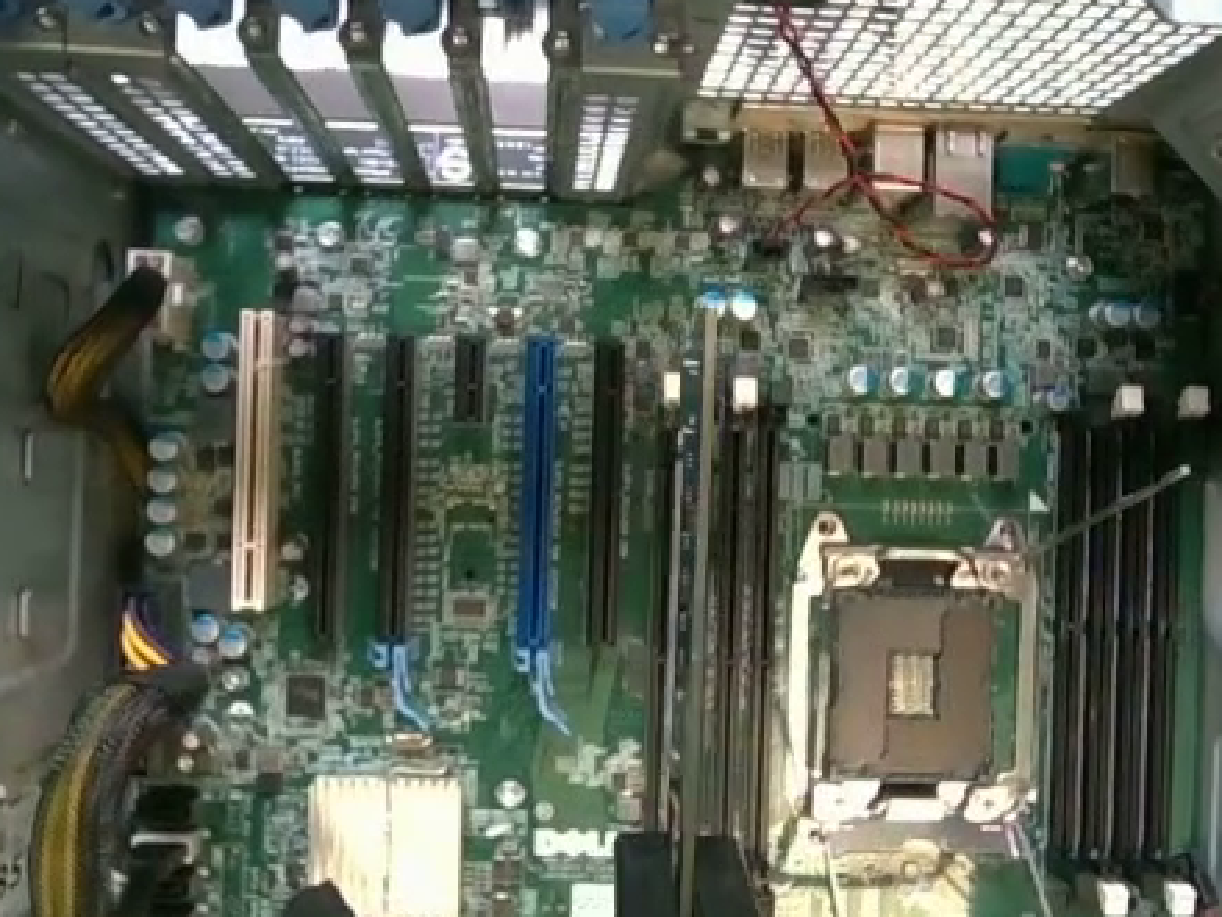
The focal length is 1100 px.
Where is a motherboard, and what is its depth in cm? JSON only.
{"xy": [626, 607], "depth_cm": 33.1}
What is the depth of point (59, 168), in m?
0.28
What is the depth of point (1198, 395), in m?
0.32
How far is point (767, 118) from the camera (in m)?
0.31
